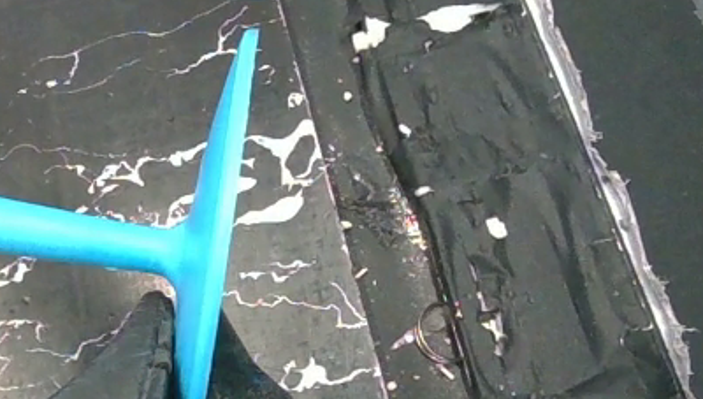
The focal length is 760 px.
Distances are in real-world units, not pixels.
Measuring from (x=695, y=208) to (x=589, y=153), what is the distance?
0.125ft

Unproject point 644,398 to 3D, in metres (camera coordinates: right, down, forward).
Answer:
(0.093, 0.065, 0.268)

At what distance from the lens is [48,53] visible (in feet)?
1.043

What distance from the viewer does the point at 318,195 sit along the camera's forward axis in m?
0.293

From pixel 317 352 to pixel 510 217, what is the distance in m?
0.086

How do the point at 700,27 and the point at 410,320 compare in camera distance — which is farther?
the point at 700,27

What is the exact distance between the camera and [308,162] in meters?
0.298

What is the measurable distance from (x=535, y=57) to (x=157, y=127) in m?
0.150

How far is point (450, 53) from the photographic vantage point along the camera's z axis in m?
0.317

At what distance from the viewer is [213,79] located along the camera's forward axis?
31.2cm

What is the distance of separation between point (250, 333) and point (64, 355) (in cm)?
7.1

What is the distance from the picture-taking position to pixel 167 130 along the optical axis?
0.996 feet

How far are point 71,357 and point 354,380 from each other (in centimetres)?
10.5

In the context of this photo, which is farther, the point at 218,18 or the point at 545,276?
the point at 218,18

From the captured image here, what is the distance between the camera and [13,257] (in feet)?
0.933

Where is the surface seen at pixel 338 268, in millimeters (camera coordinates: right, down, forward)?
(-6, 25, 283)

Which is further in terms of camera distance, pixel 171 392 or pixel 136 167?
pixel 136 167

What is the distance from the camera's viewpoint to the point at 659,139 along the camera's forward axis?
298mm

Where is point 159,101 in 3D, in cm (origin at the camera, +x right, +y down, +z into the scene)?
(-8.0, -4.1, 30.9)

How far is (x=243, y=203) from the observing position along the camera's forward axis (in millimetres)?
292

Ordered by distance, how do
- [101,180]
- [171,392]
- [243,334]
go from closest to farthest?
[171,392] → [243,334] → [101,180]

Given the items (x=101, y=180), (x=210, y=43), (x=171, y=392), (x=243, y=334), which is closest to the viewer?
(x=171, y=392)

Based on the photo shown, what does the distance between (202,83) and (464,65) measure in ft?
0.342
